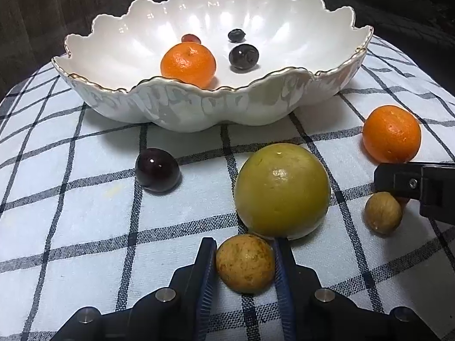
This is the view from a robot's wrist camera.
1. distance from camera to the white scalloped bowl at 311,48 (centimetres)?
25.5 centimetres.
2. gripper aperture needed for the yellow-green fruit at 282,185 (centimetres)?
4.4 centimetres.
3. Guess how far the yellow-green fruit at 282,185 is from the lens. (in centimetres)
11.2 centimetres.
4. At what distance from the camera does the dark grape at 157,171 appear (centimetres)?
14.9 centimetres.
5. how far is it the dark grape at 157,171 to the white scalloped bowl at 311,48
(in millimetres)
212 millimetres.
